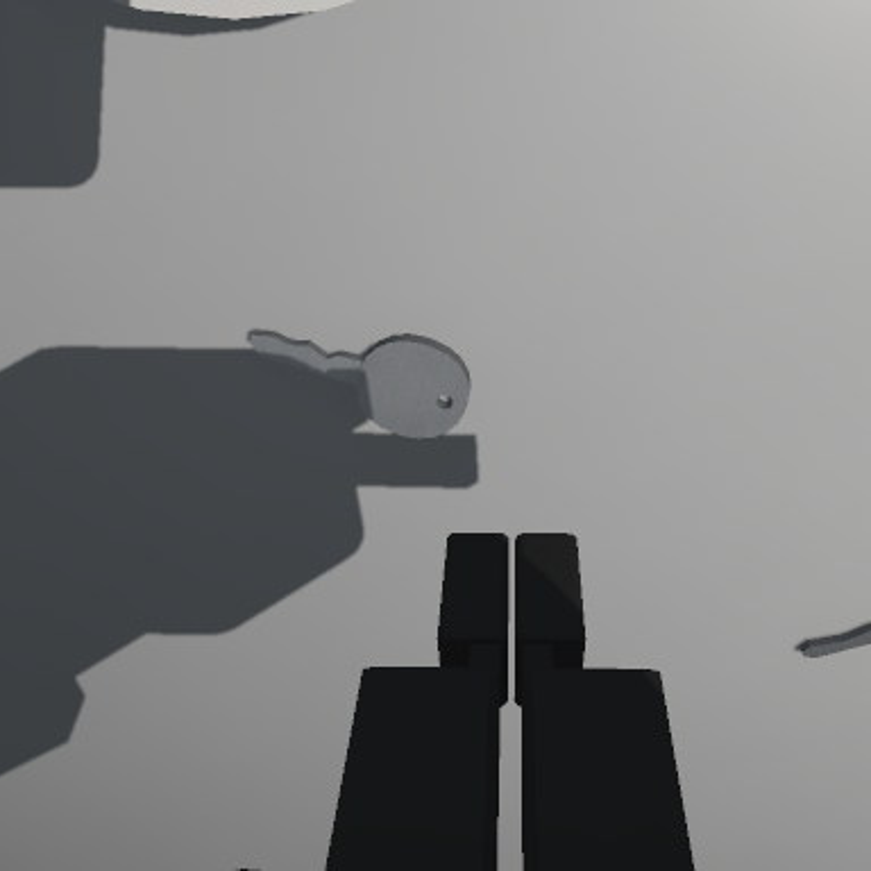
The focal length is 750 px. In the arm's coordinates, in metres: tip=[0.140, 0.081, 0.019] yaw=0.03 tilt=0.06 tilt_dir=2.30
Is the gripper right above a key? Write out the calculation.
Key: pixel (386, 379)
Going straight down, the gripper lands at: (527, 299)
Error right in the image ≈ -0.033 m
Error up in the image ≈ -0.020 m
Image right, in the arm's axes = (cos(yaw), sin(yaw)) = (cos(0.03), sin(0.03)) = (1.000, 0.030)
Image up, in the arm's axes = (-sin(yaw), cos(yaw)) = (-0.030, 1.000)
Move = error right × image right + error up × image up = -0.033 × (1.000, 0.030) + (-0.020) × (-0.030, 1.000) = (-0.032, -0.021) m
Goal = tip + move = (0.140, 0.081) + (-0.032, -0.021) = (0.108, 0.060) m
Length of the move = √((-0.032)² + (-0.021)²) = 0.038 m
Lined up (within 0.02 m)? 0.038 ≥ 0.02, so no
